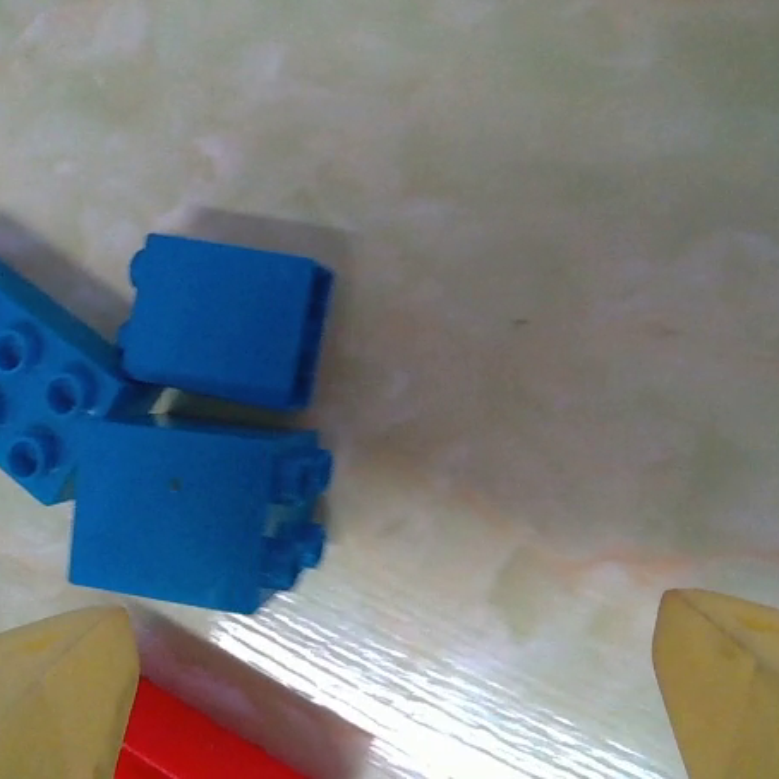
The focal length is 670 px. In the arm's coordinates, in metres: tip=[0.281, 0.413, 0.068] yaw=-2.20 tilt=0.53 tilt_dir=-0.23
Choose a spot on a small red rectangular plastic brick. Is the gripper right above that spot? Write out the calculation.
Small red rectangular plastic brick: at (172, 743)
Going straight down, the gripper lands at: (445, 549)
Gap right in the picture ≈ -0.055 m
Gap up in the picture ≈ -0.037 m
Picture right, in the arm's axes = (cos(yaw), sin(yaw)) = (cos(-2.20), sin(-2.20)) = (-0.589, -0.808)
Picture up, in the arm's axes = (-sin(yaw), cos(yaw)) = (0.808, -0.589)
Move = gap right × picture right + gap up × picture up = -0.055 × (-0.589, -0.808) + (-0.037) × (0.808, -0.589) = (0.002, 0.066) m
New position = tip + move = (0.281, 0.413) + (0.002, 0.066) = (0.283, 0.479) m
Length of the move = √(0.002² + 0.066²) = 0.066 m
Lined up (within 0.02 m)? 0.066 ≥ 0.02, so no
